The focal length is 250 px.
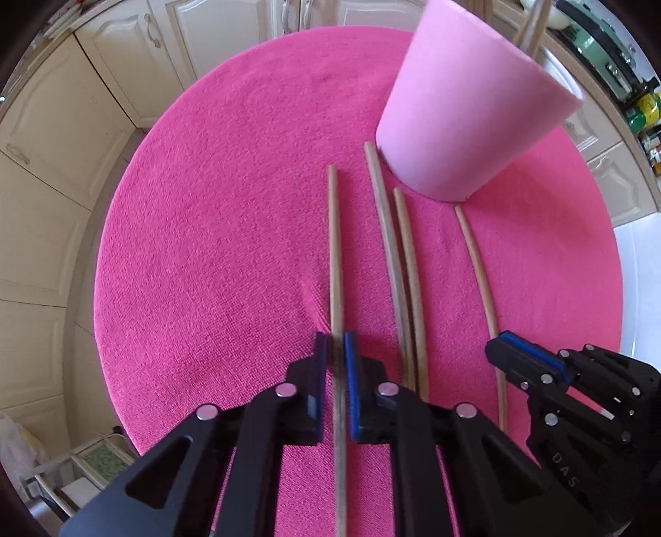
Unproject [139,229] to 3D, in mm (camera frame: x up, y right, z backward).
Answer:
(28, -116, -119)

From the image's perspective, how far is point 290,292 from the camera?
12.3 centimetres

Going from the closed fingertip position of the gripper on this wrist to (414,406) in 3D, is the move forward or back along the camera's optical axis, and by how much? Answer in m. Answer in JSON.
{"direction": "back", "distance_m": 0.061}

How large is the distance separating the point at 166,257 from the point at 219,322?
48 millimetres

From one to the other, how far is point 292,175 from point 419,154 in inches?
2.74

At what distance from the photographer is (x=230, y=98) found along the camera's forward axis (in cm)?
13.8

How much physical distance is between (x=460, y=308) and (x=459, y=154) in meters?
0.084

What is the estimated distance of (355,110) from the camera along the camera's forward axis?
0.144 meters

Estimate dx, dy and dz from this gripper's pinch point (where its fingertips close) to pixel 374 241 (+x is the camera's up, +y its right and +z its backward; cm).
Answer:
(5.3, 2.2, -0.2)

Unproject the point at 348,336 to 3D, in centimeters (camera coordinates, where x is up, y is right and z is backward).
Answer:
(-2.7, 0.8, -11.4)

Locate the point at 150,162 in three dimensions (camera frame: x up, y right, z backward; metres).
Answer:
(0.077, -0.122, -0.125)

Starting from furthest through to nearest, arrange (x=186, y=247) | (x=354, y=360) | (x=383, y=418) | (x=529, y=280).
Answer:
(x=529, y=280)
(x=186, y=247)
(x=354, y=360)
(x=383, y=418)

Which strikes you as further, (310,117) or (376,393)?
(310,117)

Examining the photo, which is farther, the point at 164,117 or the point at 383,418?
the point at 164,117

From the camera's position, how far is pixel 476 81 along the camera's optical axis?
2.43 inches

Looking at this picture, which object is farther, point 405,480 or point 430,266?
point 430,266

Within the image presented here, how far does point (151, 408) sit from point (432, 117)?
0.210 m

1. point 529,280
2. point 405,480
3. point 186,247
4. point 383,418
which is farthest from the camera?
point 529,280

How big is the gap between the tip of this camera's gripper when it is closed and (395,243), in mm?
62

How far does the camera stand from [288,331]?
121 millimetres

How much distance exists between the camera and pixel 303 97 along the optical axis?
5.61 inches

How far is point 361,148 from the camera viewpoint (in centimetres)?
14.0

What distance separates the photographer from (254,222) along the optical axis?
0.127m

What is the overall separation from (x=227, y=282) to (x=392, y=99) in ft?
0.423

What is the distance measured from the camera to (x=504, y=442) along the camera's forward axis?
50 millimetres

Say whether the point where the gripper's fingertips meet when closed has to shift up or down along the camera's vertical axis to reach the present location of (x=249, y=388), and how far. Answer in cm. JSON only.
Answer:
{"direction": "down", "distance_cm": 2.1}

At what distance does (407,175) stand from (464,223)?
46 millimetres
